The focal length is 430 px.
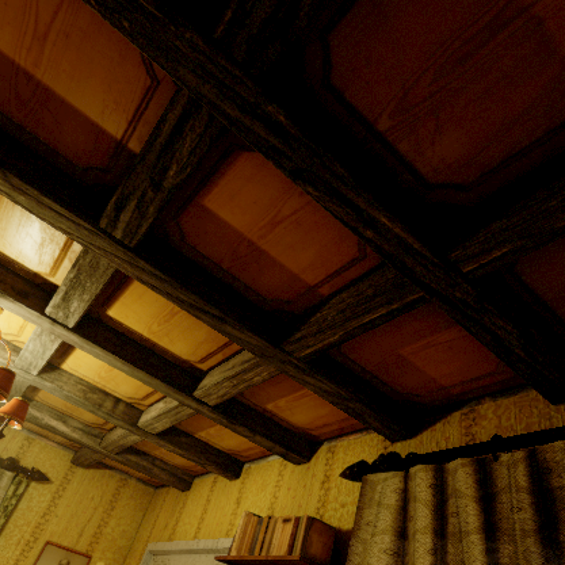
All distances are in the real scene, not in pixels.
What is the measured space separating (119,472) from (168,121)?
4.19 m

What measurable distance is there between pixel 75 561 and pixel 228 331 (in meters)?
3.45

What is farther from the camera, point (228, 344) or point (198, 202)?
point (228, 344)

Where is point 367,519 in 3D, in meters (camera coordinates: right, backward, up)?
(0.37, -1.80, -1.02)

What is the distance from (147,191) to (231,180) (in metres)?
0.27

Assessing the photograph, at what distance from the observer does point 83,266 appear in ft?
5.95

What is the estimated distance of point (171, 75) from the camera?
1.11 m

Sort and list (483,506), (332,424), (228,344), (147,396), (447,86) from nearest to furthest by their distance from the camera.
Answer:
(447,86)
(483,506)
(228,344)
(332,424)
(147,396)

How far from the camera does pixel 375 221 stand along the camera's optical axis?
4.12 ft

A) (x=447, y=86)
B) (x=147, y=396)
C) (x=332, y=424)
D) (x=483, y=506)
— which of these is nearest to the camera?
(x=447, y=86)

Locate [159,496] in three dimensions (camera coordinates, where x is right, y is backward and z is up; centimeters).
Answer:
(-123, -435, -217)

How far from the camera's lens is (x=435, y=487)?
64.0 inches

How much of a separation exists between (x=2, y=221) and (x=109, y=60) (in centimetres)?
103

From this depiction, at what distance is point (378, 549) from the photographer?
1.63m

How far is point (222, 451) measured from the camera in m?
3.30

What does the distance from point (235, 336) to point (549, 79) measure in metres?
1.40

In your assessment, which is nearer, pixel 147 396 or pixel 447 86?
pixel 447 86

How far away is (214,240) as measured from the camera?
1668mm

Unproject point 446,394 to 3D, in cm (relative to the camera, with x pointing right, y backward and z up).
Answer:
(79, -201, -54)

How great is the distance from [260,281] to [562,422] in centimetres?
129

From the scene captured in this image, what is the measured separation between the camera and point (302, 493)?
258 centimetres

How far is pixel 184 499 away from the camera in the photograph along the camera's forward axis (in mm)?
3843

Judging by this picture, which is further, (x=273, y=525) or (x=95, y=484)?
(x=95, y=484)
